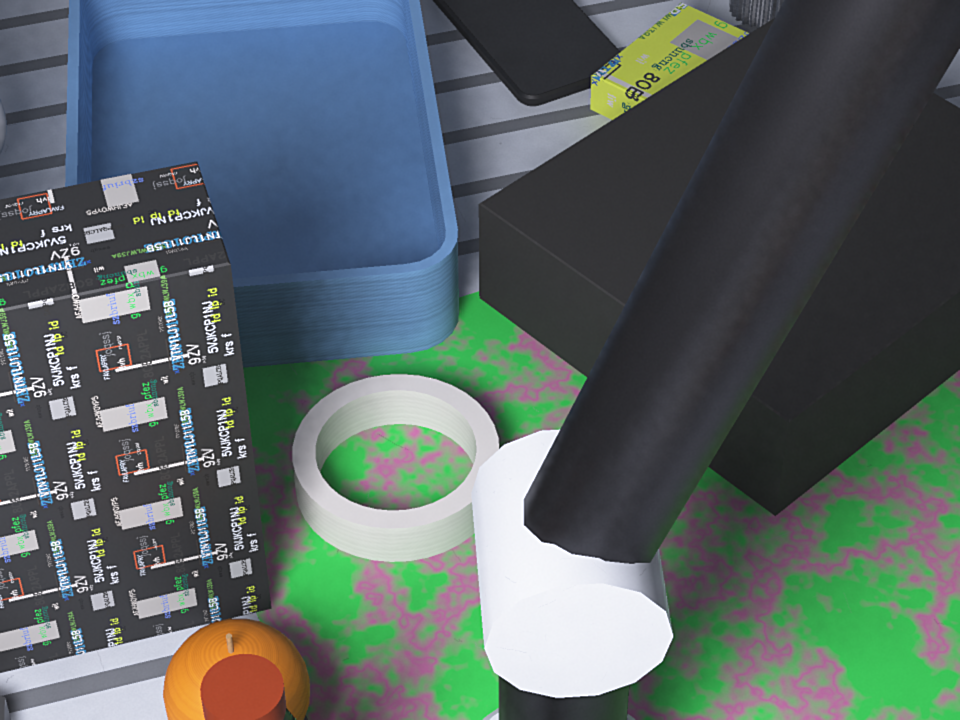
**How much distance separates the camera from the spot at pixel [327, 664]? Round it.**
96 cm.

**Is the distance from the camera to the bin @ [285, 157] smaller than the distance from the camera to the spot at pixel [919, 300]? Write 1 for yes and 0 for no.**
0

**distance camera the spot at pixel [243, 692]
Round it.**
78 cm.

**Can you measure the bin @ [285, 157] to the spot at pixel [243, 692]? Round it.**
48 cm.

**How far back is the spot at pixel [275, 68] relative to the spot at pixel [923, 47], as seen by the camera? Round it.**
66 cm.

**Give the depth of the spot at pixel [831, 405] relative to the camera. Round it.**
100 cm.

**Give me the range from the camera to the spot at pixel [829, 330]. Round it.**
101 cm.

